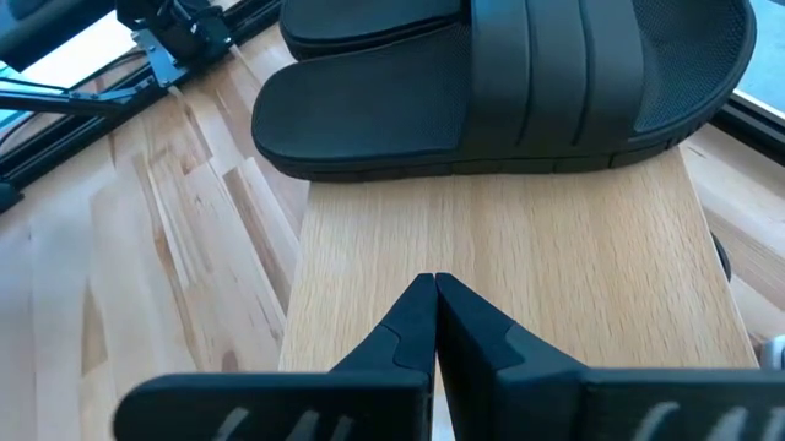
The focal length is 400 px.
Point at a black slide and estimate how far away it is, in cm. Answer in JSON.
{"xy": [566, 86], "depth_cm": 16.9}
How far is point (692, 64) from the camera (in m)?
0.18
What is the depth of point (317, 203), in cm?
24.4
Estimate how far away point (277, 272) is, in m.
0.39
